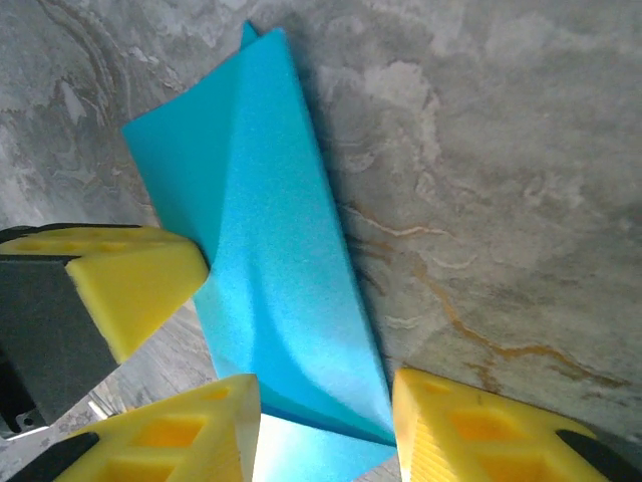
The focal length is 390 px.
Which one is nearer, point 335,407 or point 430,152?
point 430,152

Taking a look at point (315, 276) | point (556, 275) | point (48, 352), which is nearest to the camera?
point (556, 275)

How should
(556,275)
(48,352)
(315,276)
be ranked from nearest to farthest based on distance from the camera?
(556,275), (315,276), (48,352)

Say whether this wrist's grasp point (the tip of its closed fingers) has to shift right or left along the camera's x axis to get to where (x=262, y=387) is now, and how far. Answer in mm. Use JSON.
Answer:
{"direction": "left", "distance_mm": 22}

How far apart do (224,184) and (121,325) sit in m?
0.054

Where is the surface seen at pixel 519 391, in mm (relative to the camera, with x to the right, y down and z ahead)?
(37, 28, 72)

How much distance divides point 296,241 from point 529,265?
53 mm

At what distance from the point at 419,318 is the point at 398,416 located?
0.076 feet

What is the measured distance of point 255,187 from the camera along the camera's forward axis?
101mm

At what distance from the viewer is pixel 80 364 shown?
4.69 inches

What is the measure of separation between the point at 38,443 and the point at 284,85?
0.796m

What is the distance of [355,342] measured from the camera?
97mm

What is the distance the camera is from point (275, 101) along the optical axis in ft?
0.273

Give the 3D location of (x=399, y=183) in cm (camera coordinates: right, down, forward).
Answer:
(1.4, -1.1, 7.2)

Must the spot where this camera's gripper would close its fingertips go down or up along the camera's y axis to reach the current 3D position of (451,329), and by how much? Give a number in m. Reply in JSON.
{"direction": "up", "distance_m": 0.018}

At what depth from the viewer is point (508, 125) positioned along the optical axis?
0.056 metres

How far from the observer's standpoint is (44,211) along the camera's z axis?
0.998 feet

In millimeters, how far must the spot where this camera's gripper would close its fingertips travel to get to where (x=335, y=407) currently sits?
22

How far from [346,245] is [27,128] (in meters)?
0.253

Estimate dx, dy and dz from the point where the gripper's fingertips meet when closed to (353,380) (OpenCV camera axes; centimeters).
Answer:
(0.7, 0.1, 1.0)

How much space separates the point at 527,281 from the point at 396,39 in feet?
0.145

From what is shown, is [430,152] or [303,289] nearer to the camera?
[430,152]

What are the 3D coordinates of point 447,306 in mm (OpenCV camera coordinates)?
(24, 13, 76)

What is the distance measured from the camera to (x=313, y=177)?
0.084m

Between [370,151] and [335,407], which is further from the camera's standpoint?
[335,407]

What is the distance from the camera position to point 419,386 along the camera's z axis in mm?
80

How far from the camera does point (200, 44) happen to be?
0.096 m
